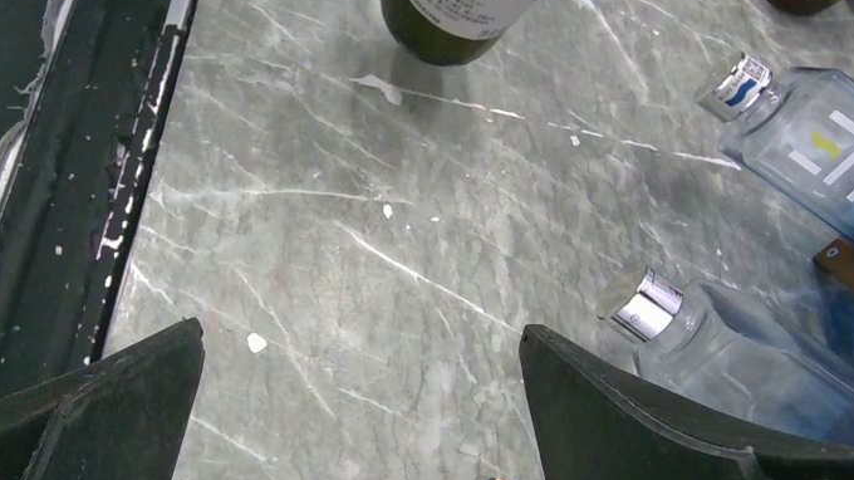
**To find the blue bottle at (810, 131) in a copy of this photo flipped top-to-bottom, should you look on the left or right?**
right

**If the arm picks up objects in order from the right of the image to the left, which does it grab first, the blue bottle at (810, 131) or the dark green wine bottle at (452, 9)?**
the blue bottle

